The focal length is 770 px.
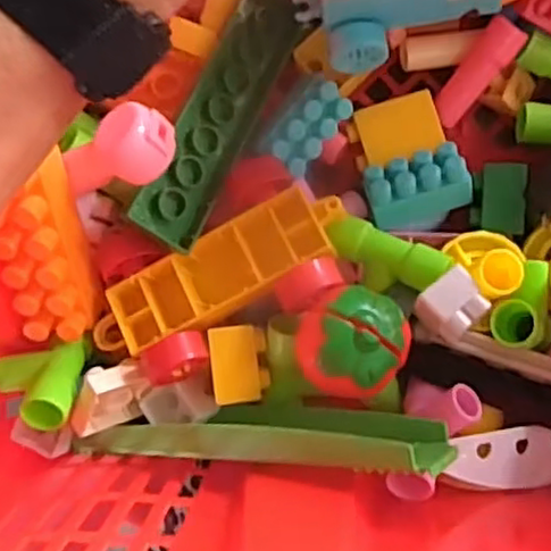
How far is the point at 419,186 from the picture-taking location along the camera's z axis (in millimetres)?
346

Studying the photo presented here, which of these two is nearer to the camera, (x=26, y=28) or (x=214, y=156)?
(x=26, y=28)

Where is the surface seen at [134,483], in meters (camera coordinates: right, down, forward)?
(-0.058, 0.086, 0.324)

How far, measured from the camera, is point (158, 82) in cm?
35.0

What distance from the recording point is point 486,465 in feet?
1.007

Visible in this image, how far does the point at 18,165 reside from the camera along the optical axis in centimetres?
20.5

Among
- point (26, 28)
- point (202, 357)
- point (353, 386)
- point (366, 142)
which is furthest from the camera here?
point (366, 142)

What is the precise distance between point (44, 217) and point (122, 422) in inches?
3.97

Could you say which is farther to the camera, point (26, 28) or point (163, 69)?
point (163, 69)

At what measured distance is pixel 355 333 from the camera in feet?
0.947

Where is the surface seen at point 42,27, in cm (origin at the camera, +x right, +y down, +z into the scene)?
(-5.3, -5.7, 18.0)

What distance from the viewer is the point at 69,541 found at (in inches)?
10.64

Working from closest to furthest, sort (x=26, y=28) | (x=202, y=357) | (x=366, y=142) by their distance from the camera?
(x=26, y=28) → (x=202, y=357) → (x=366, y=142)

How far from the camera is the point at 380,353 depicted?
0.292 meters

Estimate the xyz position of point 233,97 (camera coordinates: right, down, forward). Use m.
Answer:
(-0.018, -0.078, 0.340)

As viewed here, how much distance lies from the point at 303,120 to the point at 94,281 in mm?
115

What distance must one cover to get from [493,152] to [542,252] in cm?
5.7

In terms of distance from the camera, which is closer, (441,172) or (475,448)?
(475,448)

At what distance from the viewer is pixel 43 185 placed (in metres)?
0.300

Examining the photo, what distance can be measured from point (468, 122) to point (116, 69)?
0.225 meters

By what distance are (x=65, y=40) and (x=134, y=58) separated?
19mm

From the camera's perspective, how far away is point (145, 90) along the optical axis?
1.140 ft

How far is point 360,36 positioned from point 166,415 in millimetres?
186
